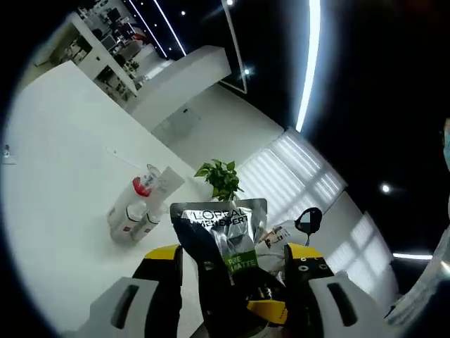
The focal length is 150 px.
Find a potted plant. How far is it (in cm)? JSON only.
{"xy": [221, 175], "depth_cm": 111.4}
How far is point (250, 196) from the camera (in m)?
2.583
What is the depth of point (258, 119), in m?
3.036
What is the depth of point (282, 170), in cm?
262.1
